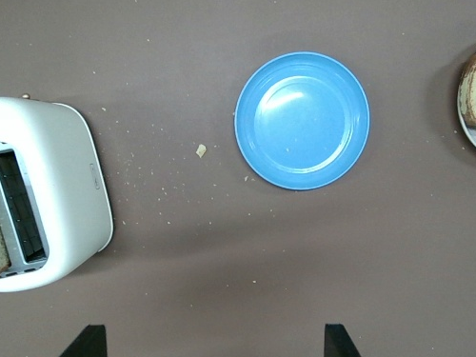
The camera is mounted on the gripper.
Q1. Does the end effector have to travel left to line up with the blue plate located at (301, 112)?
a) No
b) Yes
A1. a

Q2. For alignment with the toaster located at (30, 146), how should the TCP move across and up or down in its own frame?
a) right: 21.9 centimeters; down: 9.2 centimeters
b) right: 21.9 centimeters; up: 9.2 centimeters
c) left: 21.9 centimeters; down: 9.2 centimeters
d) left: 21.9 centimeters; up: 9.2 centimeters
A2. d

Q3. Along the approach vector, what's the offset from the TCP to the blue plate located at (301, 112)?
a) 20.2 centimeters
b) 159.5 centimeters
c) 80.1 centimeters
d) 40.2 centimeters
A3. d

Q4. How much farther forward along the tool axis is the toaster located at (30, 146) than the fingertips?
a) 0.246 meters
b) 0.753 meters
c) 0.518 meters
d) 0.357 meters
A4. a

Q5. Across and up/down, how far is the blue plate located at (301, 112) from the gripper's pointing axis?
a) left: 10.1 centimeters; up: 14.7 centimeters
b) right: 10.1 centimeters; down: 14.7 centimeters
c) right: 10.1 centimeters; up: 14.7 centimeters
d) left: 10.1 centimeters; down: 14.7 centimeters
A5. c

